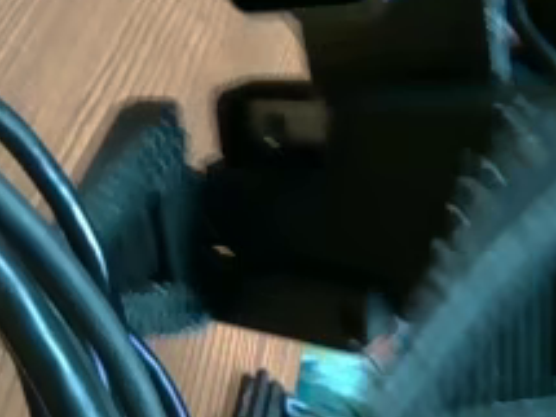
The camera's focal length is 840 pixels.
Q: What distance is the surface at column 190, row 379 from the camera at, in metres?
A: 0.544 metres
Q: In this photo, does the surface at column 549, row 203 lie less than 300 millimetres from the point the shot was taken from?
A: yep
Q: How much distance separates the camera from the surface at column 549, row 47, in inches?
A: 9.3 inches
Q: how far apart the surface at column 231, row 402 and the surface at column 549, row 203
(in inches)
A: 17.8 inches
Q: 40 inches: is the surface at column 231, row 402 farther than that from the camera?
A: nope
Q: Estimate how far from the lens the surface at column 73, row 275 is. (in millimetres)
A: 82 millimetres
